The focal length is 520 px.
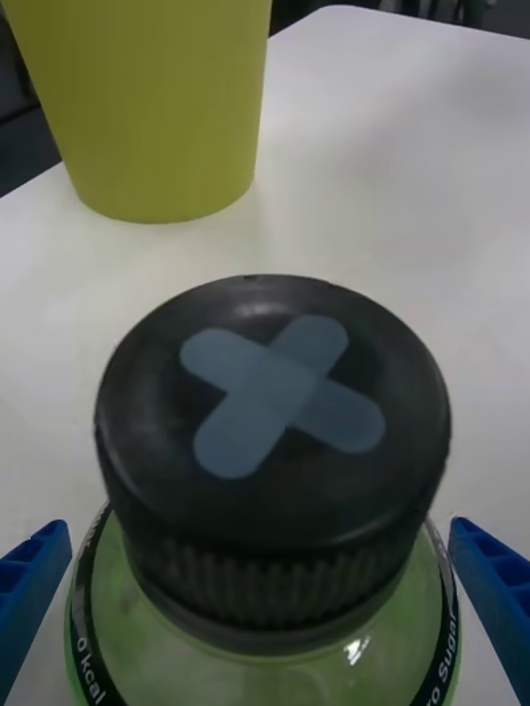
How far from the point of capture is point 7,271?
37.9 centimetres

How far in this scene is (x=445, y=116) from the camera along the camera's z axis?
0.56 m

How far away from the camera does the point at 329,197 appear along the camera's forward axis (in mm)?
450

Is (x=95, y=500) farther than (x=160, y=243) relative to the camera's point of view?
No

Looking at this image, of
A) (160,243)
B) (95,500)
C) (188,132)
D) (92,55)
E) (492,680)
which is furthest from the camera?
(160,243)

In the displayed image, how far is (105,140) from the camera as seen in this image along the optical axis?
372 millimetres

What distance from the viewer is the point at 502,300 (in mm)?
362

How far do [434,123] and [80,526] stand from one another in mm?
514

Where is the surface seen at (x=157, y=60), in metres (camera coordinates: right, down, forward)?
(-0.066, -0.179, 0.330)

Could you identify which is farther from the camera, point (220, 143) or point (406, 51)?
point (406, 51)

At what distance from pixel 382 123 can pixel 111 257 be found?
327 mm

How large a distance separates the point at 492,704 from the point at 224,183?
14.68 inches

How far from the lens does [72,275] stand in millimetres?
376

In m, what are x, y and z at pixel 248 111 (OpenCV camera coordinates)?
(-0.012, -0.179, 0.398)

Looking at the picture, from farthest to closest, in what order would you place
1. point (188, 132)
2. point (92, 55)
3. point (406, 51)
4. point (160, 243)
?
point (406, 51) > point (160, 243) > point (188, 132) > point (92, 55)

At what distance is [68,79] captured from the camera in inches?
13.54

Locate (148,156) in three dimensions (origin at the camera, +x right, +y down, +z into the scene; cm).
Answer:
(-8.3, -13.9, 37.9)

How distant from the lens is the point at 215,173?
1.339 feet

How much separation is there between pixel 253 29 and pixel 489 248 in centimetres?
22.8

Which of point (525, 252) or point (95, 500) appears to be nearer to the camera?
point (95, 500)

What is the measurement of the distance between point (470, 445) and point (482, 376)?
54 mm

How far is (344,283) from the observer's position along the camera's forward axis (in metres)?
0.37

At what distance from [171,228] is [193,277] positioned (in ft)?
0.22
